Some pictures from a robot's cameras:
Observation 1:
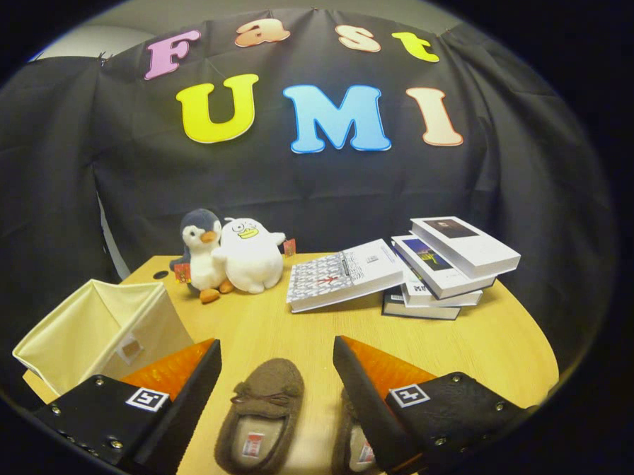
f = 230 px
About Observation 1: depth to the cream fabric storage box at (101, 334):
0.251 meters
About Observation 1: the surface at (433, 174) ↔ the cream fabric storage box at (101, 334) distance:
1.092 meters
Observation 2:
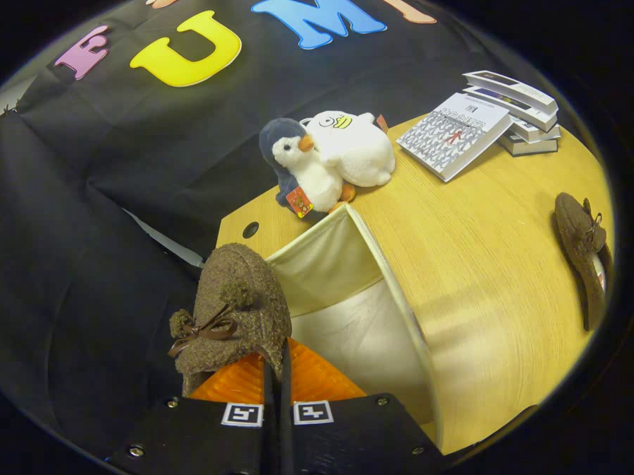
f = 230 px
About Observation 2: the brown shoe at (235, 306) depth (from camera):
0.124 meters
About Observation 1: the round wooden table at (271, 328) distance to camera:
0.410 meters
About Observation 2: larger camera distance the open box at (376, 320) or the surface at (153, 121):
the surface at (153, 121)
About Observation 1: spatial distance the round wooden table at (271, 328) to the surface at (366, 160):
0.669 meters
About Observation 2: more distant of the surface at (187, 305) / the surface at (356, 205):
the surface at (187, 305)
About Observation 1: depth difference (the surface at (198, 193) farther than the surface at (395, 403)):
0.704 meters
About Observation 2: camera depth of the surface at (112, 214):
0.587 meters
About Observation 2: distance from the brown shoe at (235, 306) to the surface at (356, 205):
0.379 meters
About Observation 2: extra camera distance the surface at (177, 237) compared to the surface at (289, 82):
0.296 meters
